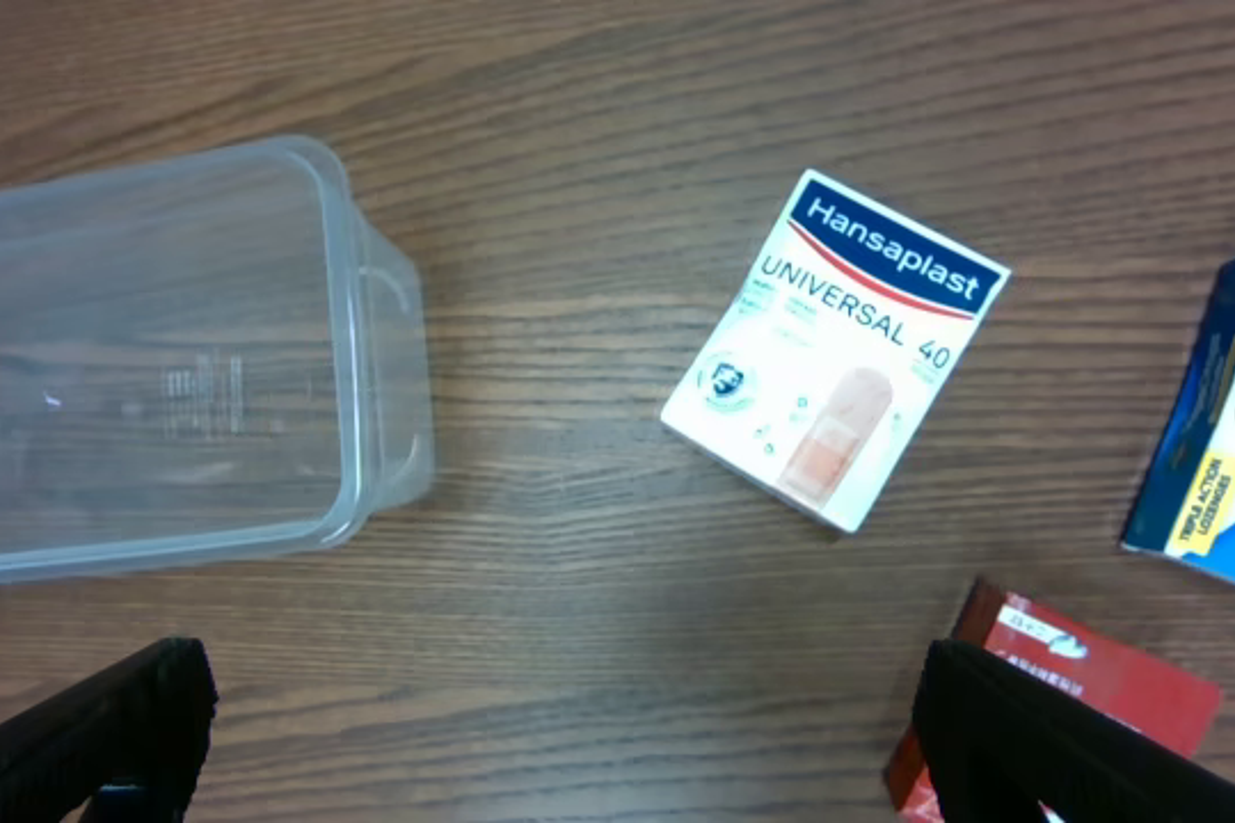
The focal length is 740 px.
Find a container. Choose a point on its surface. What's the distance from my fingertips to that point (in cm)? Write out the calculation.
Where the fingertips would meet: at (552, 681), depth ~ 9.5 cm
Container: at (165, 307), depth ~ 35.6 cm
Forward = object depth - fingertip depth = 35.6 - 9.5 = 26.1 cm
Right of the fingertips ~ -18.7 cm
Down from the fingertips ~ -8.4 cm
Total distance = sqrt(forward**2 + right**2 + down**2) = sqrt(26.1**2 + (-18.7)**2 + (-8.4)**2) = 33.2 cm
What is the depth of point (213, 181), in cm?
25.3
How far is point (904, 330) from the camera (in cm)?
25.5
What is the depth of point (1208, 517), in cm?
24.1
